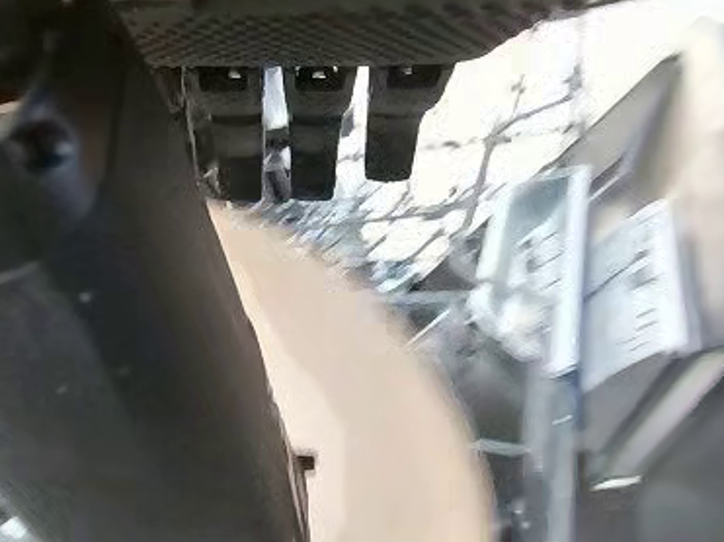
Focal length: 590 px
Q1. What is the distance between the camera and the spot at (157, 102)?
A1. 5.9 centimetres

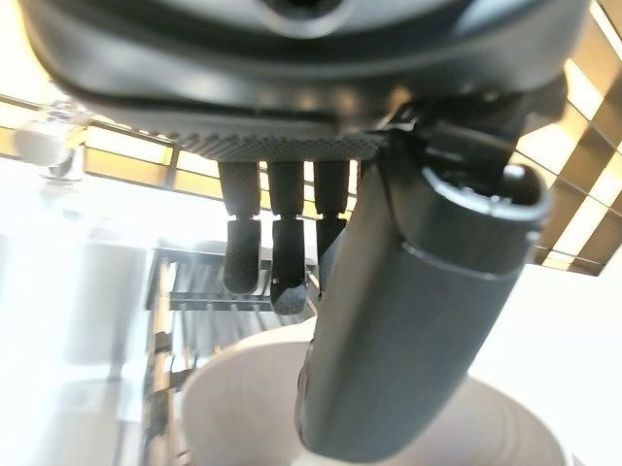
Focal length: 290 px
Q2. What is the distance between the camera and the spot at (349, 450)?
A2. 8.6 centimetres

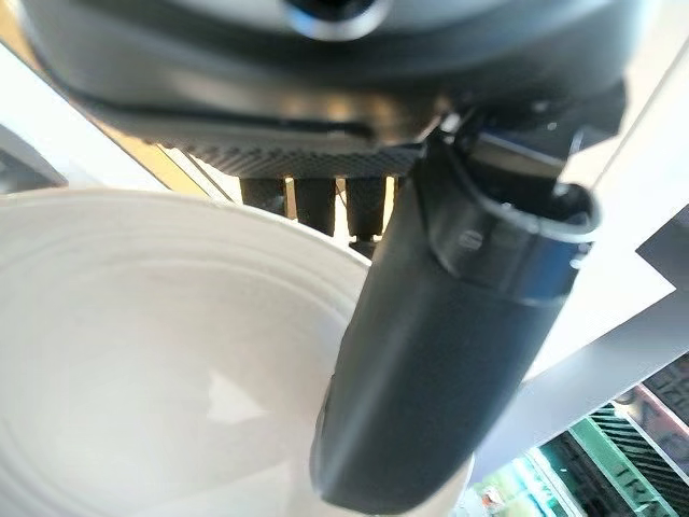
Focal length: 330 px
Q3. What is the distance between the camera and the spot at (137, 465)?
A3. 15.3 centimetres

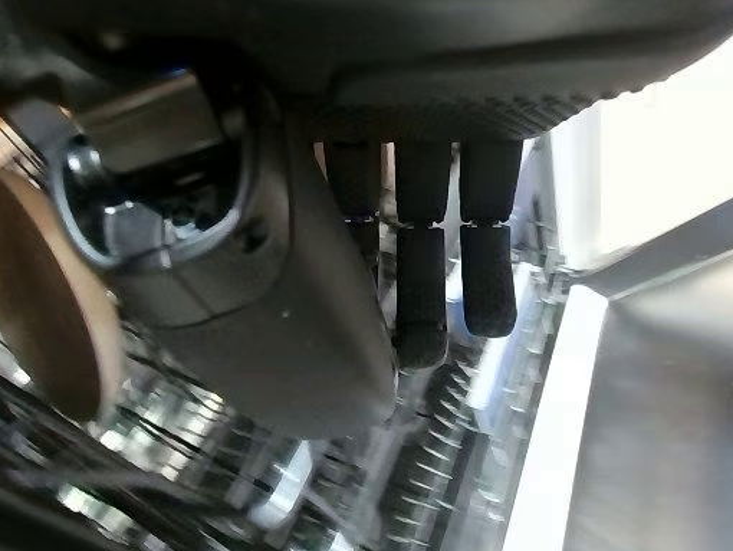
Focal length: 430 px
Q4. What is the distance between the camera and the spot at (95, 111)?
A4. 4.7 centimetres

